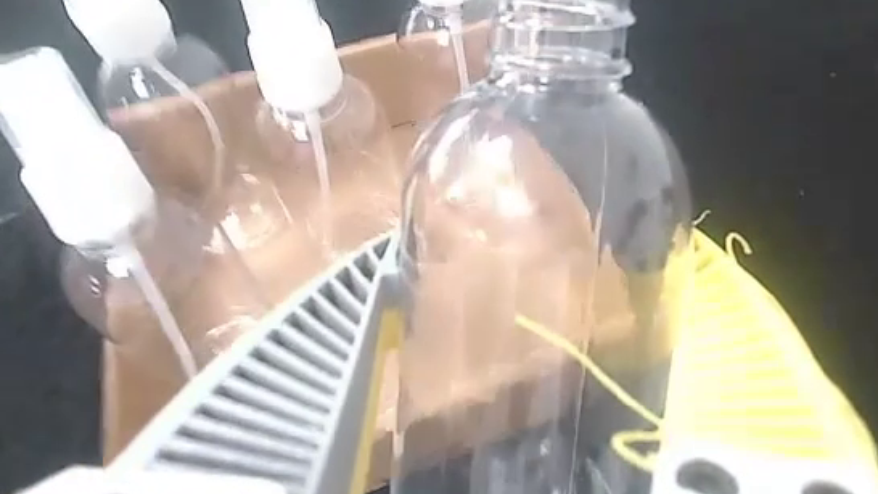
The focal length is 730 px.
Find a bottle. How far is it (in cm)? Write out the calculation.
Position in the image: (324, 127)
Opposite edges: (257, 119), (352, 75)
Size in the image = √((352 - 257)² + (119 - 75)²) = 105 px
Real size ≈ 3.2 cm
Distance = focal length × real size / size in the image = 730 × 3.2 / 105 = 22.2 cm
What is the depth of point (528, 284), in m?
0.10
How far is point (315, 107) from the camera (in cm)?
20.3
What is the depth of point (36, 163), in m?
0.17
